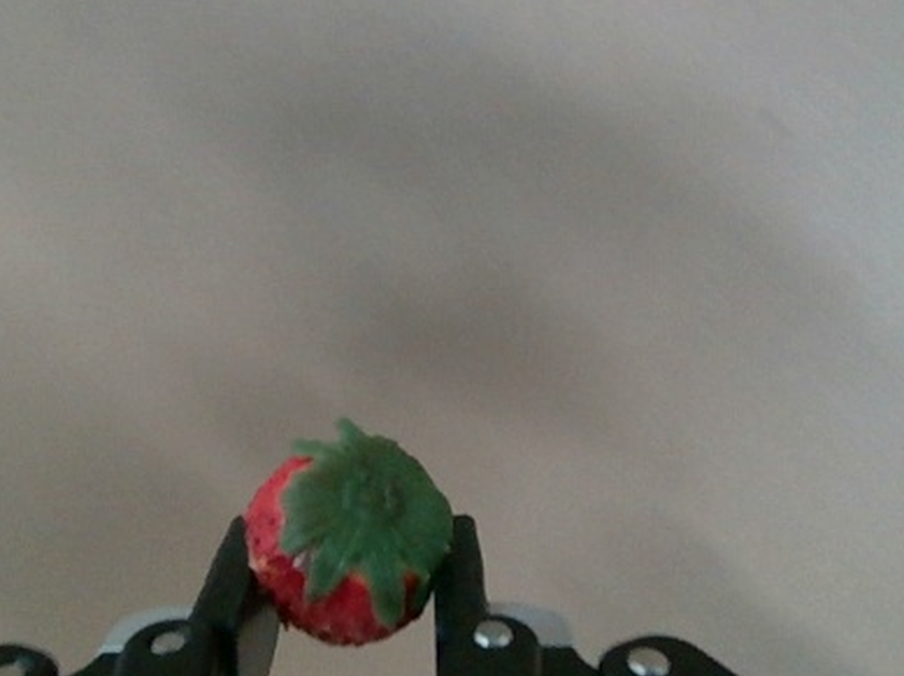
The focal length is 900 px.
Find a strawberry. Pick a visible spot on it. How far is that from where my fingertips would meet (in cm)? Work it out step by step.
Where the fingertips would meet: at (353, 563), depth ≈ 16.4 cm
Strawberry: at (342, 537), depth ≈ 14.2 cm
Forward = object depth - fingertip depth = 14.2 - 16.4 = -2.2 cm
Right of the fingertips ≈ 0.0 cm
Down from the fingertips ≈ -1.2 cm
Total distance = √(forward² + right² + down²) = √((-2.2)² + 0.0² + (-1.2)²) = 2.5 cm
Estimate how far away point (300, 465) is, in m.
0.15
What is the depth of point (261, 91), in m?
0.25
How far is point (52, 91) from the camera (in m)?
0.28
